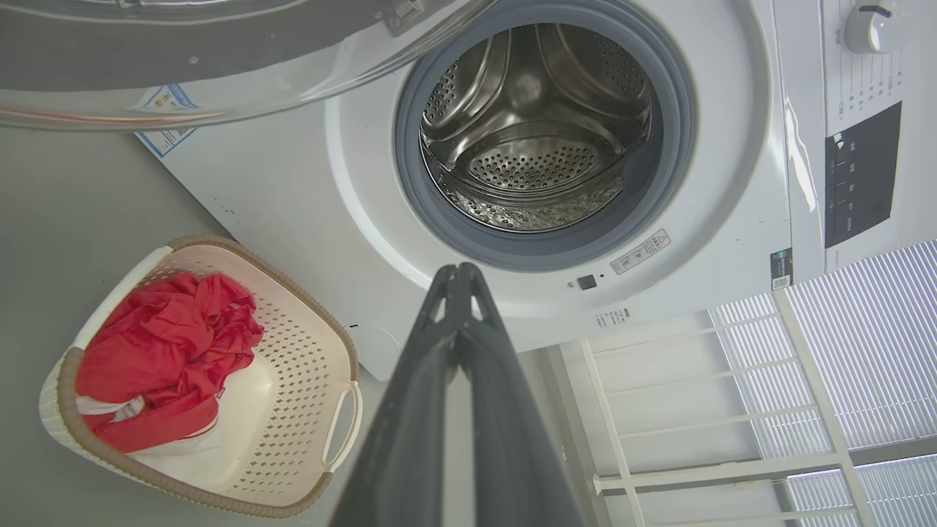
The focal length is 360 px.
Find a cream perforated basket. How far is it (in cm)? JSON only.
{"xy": [265, 478], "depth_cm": 43.3}
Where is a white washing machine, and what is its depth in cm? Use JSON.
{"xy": [652, 152], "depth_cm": 41.9}
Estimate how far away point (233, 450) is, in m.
0.470
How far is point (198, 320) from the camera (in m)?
0.384
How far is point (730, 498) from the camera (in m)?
1.575
